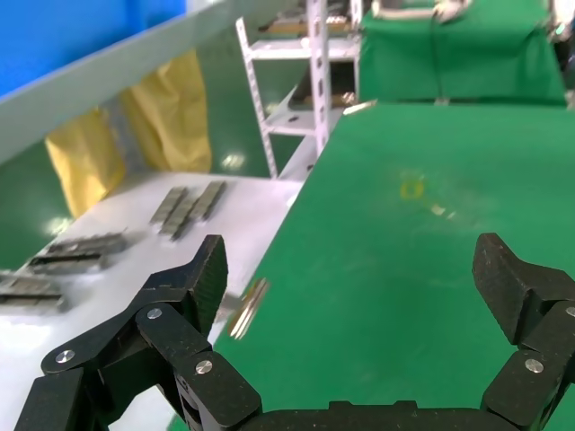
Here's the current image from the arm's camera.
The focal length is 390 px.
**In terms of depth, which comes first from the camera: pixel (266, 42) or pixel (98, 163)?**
Pixel (98, 163)

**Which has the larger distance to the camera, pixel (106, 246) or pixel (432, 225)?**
Pixel (106, 246)

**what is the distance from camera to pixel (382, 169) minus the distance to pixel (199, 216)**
-3.9 inches

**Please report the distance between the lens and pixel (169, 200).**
26.6 inches

